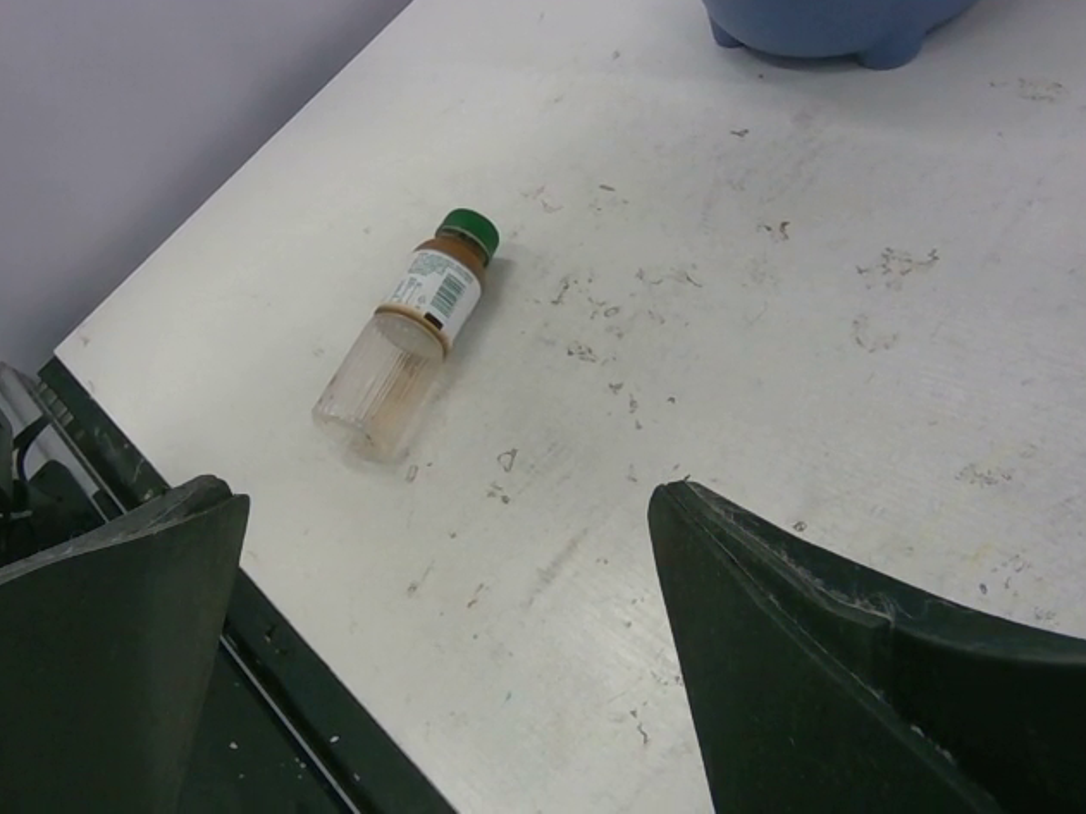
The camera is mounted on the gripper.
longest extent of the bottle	17.1 cm
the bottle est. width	5.0 cm
